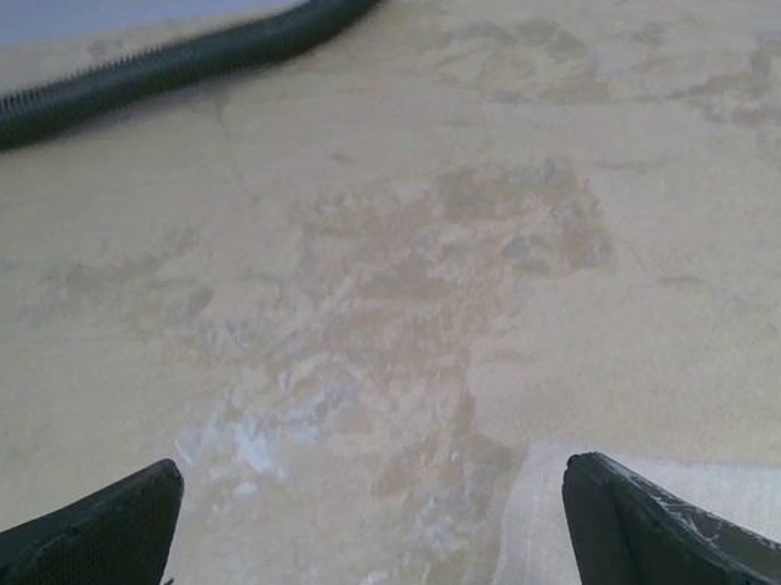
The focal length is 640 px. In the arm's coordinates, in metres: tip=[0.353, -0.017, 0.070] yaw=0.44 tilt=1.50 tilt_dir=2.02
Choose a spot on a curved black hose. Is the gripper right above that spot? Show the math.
Curved black hose: pixel (5, 122)
Where the gripper would land: (398, 571)
Offset right in the picture ≈ -0.210 m
Offset up in the picture ≈ 0.232 m
Picture right, in the arm's axes = (cos(yaw), sin(yaw)) = (cos(0.44), sin(0.44)) = (0.905, 0.426)
Picture up, in the arm's axes = (-sin(yaw), cos(yaw)) = (-0.426, 0.905)
Move = offset right * picture right + offset up * picture up = -0.210 * (0.905, 0.426) + 0.232 * (-0.426, 0.905) = (-0.289, 0.121) m
Goal = tip + move = (0.353, -0.017) + (-0.289, 0.121) = (0.064, 0.104) m
Length of the move = sqrt((-0.289)^2 + 0.121^2) = 0.313 m
Lined up (within 0.02 m)? 0.313 >= 0.02, so no
